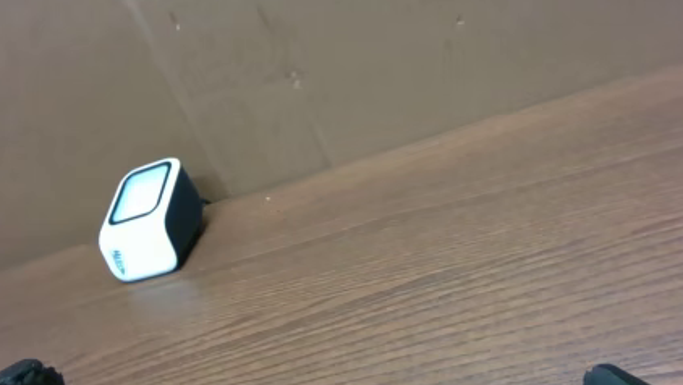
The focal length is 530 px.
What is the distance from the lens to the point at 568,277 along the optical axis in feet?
1.13

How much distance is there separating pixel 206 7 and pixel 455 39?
0.905 ft

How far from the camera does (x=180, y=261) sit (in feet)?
1.89

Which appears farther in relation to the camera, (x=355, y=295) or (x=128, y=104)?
(x=128, y=104)

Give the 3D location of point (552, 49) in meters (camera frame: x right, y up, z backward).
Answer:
(0.223, 0.151, -0.558)

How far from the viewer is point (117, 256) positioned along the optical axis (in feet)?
1.87

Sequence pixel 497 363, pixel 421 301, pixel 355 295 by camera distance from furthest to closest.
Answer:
pixel 355 295, pixel 421 301, pixel 497 363

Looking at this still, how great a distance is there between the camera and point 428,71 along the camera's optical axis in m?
0.59

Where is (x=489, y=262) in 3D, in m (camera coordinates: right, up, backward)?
(0.109, -0.052, -0.388)

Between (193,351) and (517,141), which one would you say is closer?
(193,351)

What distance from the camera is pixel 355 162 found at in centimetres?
64.3

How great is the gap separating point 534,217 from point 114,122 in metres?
0.52

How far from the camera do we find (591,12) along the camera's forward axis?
534 millimetres

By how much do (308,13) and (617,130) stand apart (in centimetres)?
33.0

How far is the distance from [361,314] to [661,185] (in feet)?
0.79

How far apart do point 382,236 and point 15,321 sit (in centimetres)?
47.2

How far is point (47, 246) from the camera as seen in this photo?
0.79m

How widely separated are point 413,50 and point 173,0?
0.892ft

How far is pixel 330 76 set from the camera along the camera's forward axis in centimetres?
60.3

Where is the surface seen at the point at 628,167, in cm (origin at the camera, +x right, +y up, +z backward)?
(23.0, 2.0, -42.4)

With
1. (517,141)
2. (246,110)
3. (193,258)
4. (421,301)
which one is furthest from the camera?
(246,110)

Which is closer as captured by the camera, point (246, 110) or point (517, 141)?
point (517, 141)

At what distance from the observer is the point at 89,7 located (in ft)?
1.96
